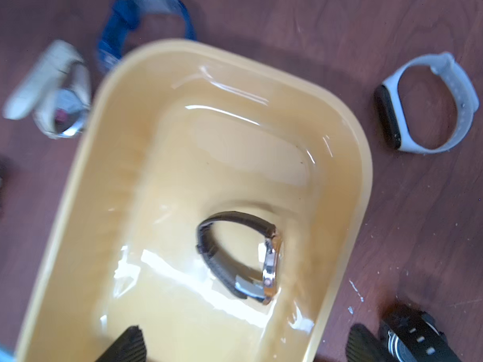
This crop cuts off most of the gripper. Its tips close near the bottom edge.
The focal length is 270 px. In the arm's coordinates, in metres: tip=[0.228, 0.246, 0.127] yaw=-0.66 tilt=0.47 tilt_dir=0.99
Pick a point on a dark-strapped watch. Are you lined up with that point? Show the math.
Dark-strapped watch: pixel (232, 272)
Spot straight below the gripper: (255, 261)
Gap right in the picture ≈ -0.016 m
Gap up in the picture ≈ -0.006 m
Picture right, in the arm's axes = (cos(yaw), sin(yaw)) = (cos(-0.66), sin(-0.66)) = (0.790, -0.613)
Picture up, in the arm's axes = (-sin(yaw), cos(yaw)) = (0.613, 0.790)
Move = gap right × picture right + gap up × picture up = -0.016 × (0.790, -0.613) + (-0.006) × (0.613, 0.790) = (-0.016, 0.005) m
Goal = tip + move = (0.228, 0.246) + (-0.016, 0.005) = (0.212, 0.251) m
Distance to move = √((-0.016)² + 0.005²) = 0.017 m
Lined up (within 0.02 m)? 0.017 < 0.02, so yes
